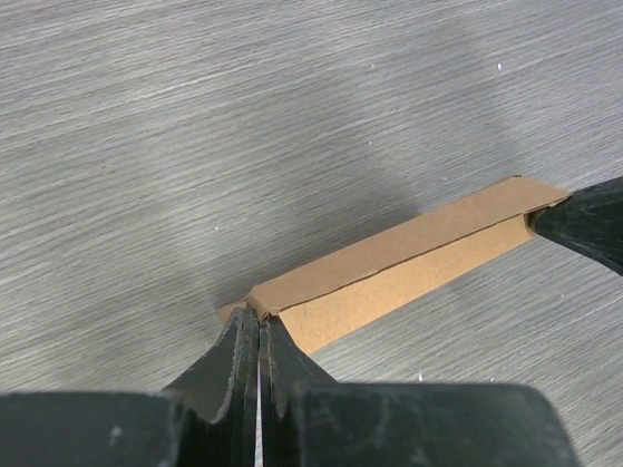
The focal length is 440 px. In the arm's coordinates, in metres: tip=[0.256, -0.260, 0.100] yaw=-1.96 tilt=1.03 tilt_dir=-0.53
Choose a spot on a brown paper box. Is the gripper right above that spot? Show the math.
Brown paper box: at (331, 295)
Spot straight below the gripper: (222, 326)
Gap right in the image ≈ 0.030 m
Gap up in the image ≈ 0.010 m
Image right, in the arm's axes = (cos(yaw), sin(yaw)) = (cos(-1.96), sin(-1.96)) = (-0.379, -0.925)
Image up, in the arm's axes = (-sin(yaw), cos(yaw)) = (0.925, -0.379)
Move = gap right · image right + gap up · image up = 0.030 · (-0.379, -0.925) + 0.010 · (0.925, -0.379) = (-0.002, -0.032) m
New position = tip + move = (0.256, -0.260) + (-0.002, -0.032) = (0.254, -0.292) m
Length of the move = √((-0.002)² + (-0.032)²) = 0.032 m
Lined up (within 0.02 m)? 0.032 ≥ 0.02, so no
